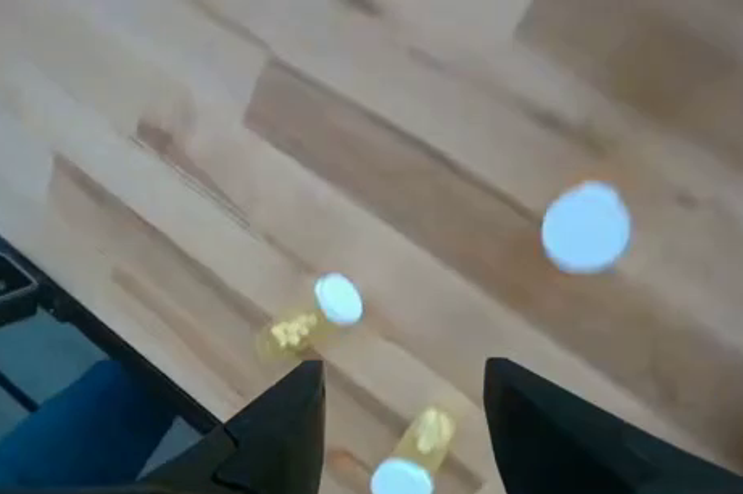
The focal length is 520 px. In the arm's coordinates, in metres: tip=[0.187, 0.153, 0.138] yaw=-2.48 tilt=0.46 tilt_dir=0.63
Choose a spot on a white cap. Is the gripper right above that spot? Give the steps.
White cap: pixel (587, 224)
Where the gripper would land: (536, 231)
Gap right in the picture ≈ 0.024 m
Gap up in the picture ≈ 0.018 m
Picture right, in the arm's axes = (cos(yaw), sin(yaw)) = (cos(-2.48), sin(-2.48)) = (-0.789, -0.614)
Picture up, in the arm's axes = (-sin(yaw), cos(yaw)) = (0.614, -0.789)
Move = gap right × picture right + gap up × picture up = 0.024 × (-0.789, -0.614) + 0.018 × (0.614, -0.789) = (-0.008, -0.029) m
Target = tip + move = (0.187, 0.153) + (-0.008, -0.029) = (0.179, 0.124) m
Length of the move = √((-0.008)² + (-0.029)²) = 0.030 m
Lined up (within 0.02 m)? 0.030 ≥ 0.02, so no
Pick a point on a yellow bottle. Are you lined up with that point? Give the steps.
Yellow bottle: pixel (405, 473)
Where the gripper would land: (536, 231)
Gap right in the picture ≈ -0.036 m
Gap up in the picture ≈ -0.101 m
Picture right, in the arm's axes = (cos(yaw), sin(yaw)) = (cos(-2.48), sin(-2.48)) = (-0.789, -0.614)
Picture up, in the arm's axes = (-sin(yaw), cos(yaw)) = (0.614, -0.789)
Move = gap right × picture right + gap up × picture up = -0.036 × (-0.789, -0.614) + (-0.101) × (0.614, -0.789) = (-0.034, 0.102) m
Target = tip + move = (0.187, 0.153) + (-0.034, 0.102) = (0.153, 0.255) m
Length of the move = √((-0.034)² + 0.102²) = 0.108 m
Lined up (within 0.02 m)? 0.108 ≥ 0.02, so no
